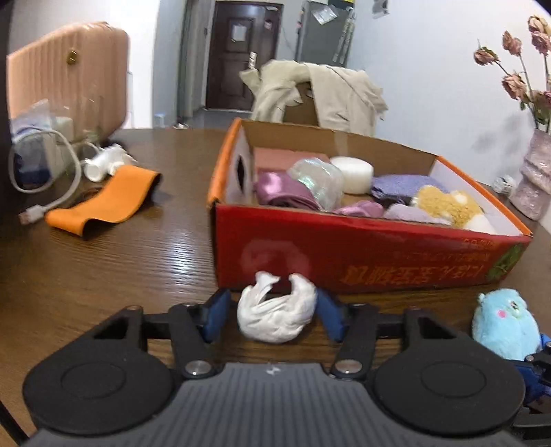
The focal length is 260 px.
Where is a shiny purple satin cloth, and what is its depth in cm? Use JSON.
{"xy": [276, 188], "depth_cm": 17.2}
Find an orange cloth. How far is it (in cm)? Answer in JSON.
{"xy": [127, 189], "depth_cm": 24.0}
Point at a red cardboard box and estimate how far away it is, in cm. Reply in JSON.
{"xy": [343, 253], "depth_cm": 15.3}
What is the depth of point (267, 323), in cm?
14.0
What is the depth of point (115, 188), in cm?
24.2
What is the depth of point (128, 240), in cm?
20.1
